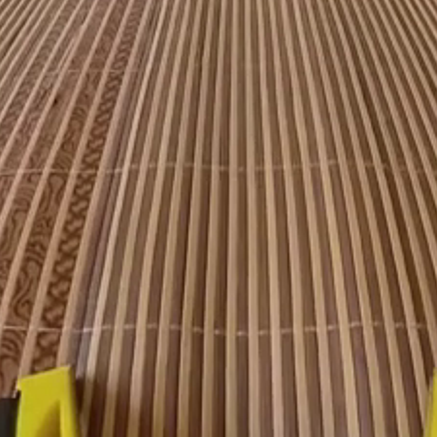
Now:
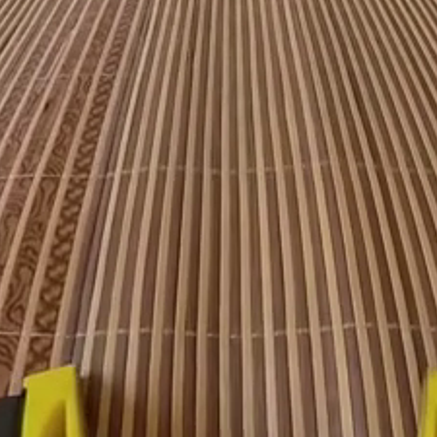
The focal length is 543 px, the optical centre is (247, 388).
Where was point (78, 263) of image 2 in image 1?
[86, 258]
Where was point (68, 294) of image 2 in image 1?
[76, 289]
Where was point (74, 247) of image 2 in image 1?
[82, 243]
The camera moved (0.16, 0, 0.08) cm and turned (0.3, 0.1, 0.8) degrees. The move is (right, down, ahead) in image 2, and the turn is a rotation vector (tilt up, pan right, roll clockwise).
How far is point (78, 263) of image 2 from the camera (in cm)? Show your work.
In image 1: (86, 258)
Lens distortion: too large to triangulate
Depth ≈ 17.4 cm
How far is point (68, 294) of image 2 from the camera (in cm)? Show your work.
In image 1: (76, 289)
Lens distortion: too large to triangulate
Depth ≈ 16.8 cm
